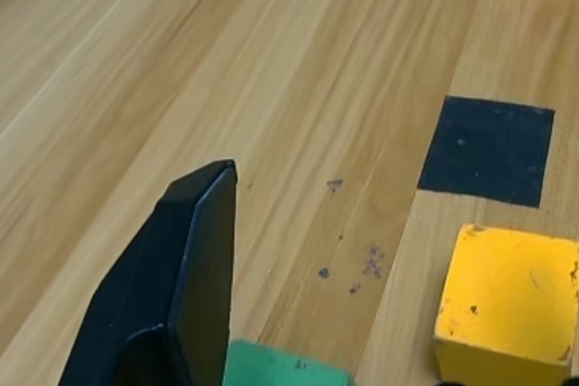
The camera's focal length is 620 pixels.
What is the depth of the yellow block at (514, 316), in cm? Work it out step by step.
Physical span ≈ 3.8 cm
Endpoints: (440, 303), (575, 327)
Apparent span = √((575 − 440)² + (327 − 303)²) = 137 px
Distance = focal length × physical span ÷ apparent span = 620 × 3.8 ÷ 137 = 17.2 cm
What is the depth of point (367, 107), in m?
0.297
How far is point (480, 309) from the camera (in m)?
0.180
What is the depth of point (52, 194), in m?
0.291
